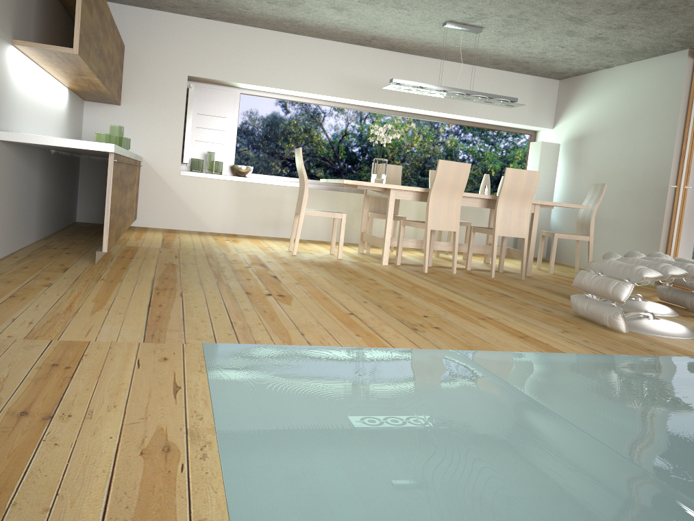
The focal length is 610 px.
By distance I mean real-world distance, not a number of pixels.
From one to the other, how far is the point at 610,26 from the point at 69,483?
5979mm

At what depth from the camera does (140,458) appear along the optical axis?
1.41m

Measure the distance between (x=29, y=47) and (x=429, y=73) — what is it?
507 cm

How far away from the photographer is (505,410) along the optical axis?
200cm

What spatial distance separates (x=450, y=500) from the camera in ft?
4.49

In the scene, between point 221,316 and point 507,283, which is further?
point 507,283

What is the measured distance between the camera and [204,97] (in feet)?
24.1

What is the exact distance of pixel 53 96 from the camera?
505 centimetres

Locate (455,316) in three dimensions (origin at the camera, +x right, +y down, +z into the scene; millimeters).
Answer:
(633, 324, 3540)

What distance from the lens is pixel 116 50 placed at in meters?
5.90

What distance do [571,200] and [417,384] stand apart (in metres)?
6.36

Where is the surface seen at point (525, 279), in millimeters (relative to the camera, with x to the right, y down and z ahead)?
(1686, 177, 5756)

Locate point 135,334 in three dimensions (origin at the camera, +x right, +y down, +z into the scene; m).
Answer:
(-0.85, 0.30, 2.44)

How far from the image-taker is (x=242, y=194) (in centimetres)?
728

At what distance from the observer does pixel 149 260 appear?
4.46 metres

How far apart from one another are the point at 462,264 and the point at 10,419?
536cm

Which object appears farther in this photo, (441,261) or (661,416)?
(441,261)

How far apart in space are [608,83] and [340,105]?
10.8ft

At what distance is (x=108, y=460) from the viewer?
1388 mm

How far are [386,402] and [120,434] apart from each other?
818 millimetres

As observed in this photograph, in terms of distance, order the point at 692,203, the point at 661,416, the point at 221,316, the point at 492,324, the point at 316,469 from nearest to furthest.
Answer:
1. the point at 316,469
2. the point at 661,416
3. the point at 221,316
4. the point at 492,324
5. the point at 692,203

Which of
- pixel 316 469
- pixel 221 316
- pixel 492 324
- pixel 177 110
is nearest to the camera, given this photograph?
pixel 316 469

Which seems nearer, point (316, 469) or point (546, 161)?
point (316, 469)
